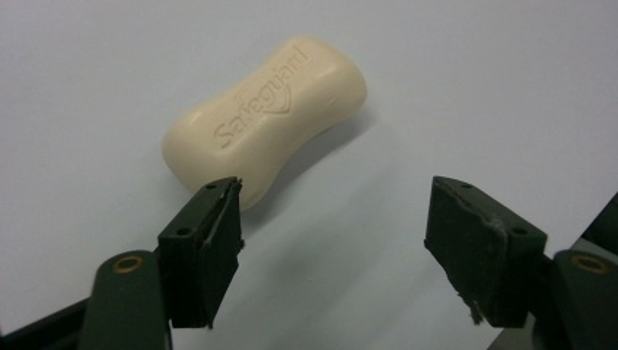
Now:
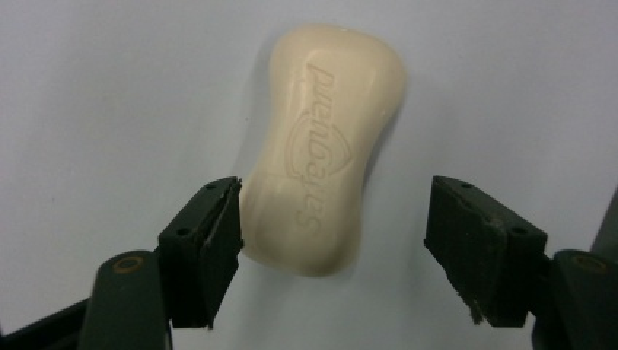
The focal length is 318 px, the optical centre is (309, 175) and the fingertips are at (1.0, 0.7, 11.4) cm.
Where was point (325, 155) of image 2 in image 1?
[269, 99]
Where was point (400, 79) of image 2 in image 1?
[357, 89]
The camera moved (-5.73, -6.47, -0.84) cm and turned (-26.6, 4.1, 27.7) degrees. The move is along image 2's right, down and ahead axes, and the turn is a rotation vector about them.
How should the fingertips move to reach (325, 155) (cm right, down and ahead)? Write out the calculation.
In image 1: (269, 99)
Lens distortion: small
With the camera's turn undone = (269, 99) rotated by (26.6, -4.1, -27.7) degrees = (153, -43)
Shift in y = -43 - 155 = -198 px
Pixels from centre = -43 - 175 = -218 px
Depth = (focal length · move down - pixels from centre · move ahead) / shift = (318 · (-6.47) - (-218) · (-0.84)) / (-198) = (-2057.46 - 183.12) / (-198) = -2240.58 / (-198) = 11.3 cm
Right of the camera = (x - centre x) · depth / focal length = (325 - 309) · 11.3 / 318 = 0.6 cm
Down from the camera = (y - centre y) · depth / focal length = (155 - 175) · 11.3 / 318 = -0.7 cm
Offset = (right, down, depth) - fingertips = (0.6, -0.7, 11.3) - (1.0, 0.7, 11.4) = (-0.4, -1.4, -0.1) cm
Between the fingers? maybe
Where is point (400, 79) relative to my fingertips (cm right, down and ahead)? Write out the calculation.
In image 1: (357, 89)
Lens distortion: small
With the camera's turn undone = (357, 89) rotated by (26.6, -4.1, -27.7) degrees = (244, -113)
Shift in y = -113 - 79 = -192 px
Pixels from centre = -113 - 175 = -288 px
Depth = (focal length · move down - pixels from centre · move ahead) / shift = (318 · (-6.47) - (-288) · (-0.84)) / (-192) = (-2057.46 - 241.92) / (-192) = -2299.38 / (-192) = 12.0 cm
Right of the camera = (x - centre x) · depth / focal length = (400 - 309) · 12.0 / 318 = 3.4 cm
Down from the camera = (y - centre y) · depth / focal length = (79 - 175) · 12.0 / 318 = -3.6 cm
Offset = (right, down, depth) - fingertips = (3.4, -3.6, 12.0) - (1.0, 0.7, 11.4) = (2.4, -4.3, 0.6) cm
Between the fingers? no
